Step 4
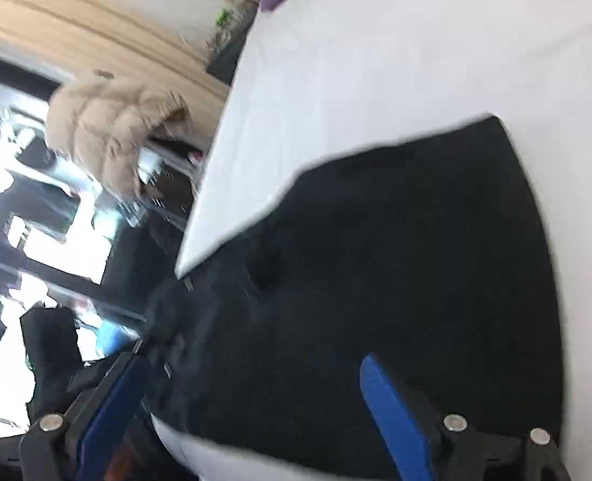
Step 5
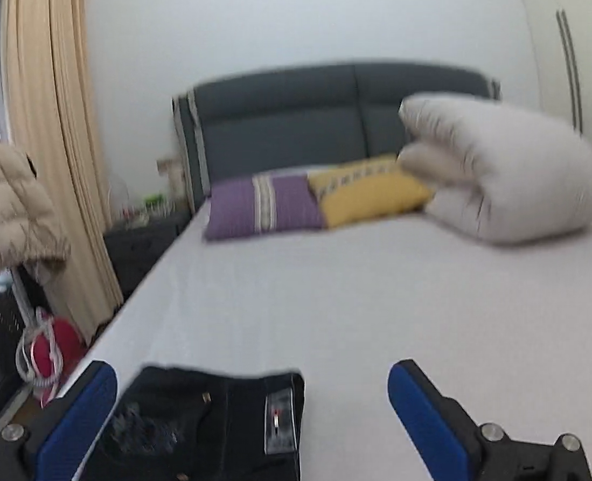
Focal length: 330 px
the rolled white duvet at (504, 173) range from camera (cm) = 74.0
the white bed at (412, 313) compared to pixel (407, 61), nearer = white bed at (412, 313)
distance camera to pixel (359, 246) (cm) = 88.4
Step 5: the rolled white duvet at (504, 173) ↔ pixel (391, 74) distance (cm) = 116.7
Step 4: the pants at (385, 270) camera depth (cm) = 22.0
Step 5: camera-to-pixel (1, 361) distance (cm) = 99.0
